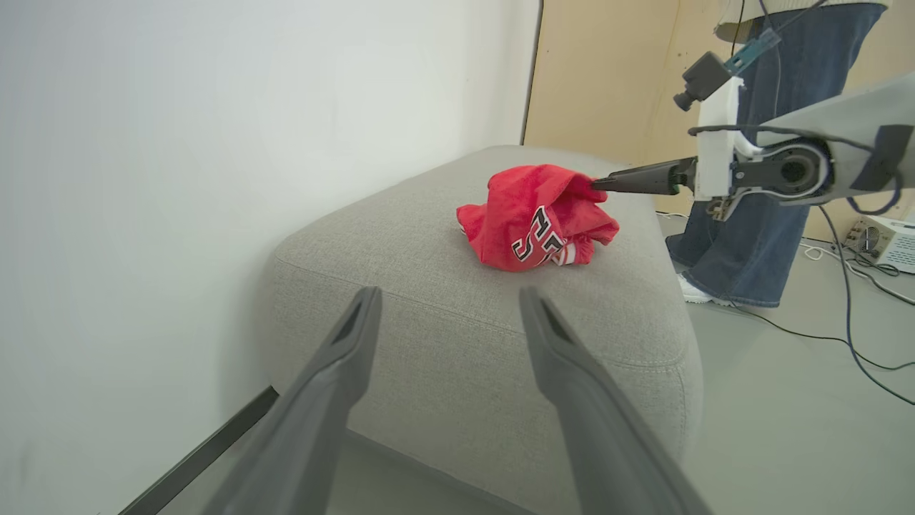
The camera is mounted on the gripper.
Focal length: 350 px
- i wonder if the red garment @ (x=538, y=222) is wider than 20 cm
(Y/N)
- N.
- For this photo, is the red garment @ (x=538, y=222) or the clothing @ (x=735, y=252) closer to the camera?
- The red garment.
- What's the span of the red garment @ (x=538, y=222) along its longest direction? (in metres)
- 0.153 m.
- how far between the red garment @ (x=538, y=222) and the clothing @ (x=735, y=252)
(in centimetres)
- 89.2 cm.
